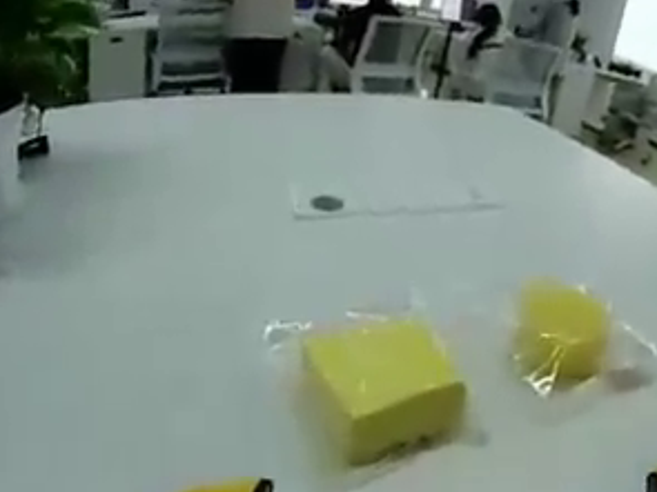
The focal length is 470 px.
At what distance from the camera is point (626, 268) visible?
487 millimetres

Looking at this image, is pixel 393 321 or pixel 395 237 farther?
pixel 395 237

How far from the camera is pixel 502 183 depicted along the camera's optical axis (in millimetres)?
689

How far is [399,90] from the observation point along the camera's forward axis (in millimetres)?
2775

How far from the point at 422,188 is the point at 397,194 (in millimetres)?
48

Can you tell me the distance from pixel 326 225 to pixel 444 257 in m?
0.135

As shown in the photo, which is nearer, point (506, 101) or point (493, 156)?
point (493, 156)

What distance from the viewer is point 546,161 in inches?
32.51

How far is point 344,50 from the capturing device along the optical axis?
9.186ft

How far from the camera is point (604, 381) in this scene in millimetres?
324

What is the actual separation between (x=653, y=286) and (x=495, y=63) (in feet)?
9.449

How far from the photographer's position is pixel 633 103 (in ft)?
13.006

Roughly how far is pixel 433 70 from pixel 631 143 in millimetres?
2192

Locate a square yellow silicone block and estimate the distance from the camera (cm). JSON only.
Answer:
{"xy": [381, 386], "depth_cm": 27.1}

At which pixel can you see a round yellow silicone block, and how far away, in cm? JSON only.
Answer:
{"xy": [564, 330], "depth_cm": 32.8}

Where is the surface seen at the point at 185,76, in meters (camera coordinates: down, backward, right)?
(-1.064, -2.831, -0.973)

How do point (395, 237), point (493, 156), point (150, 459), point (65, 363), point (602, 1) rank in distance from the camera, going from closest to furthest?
1. point (150, 459)
2. point (65, 363)
3. point (395, 237)
4. point (493, 156)
5. point (602, 1)

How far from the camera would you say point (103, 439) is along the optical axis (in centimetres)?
26.7

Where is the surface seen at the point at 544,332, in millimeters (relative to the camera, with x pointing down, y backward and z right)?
(67, -329, 163)

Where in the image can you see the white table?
(10, 375)
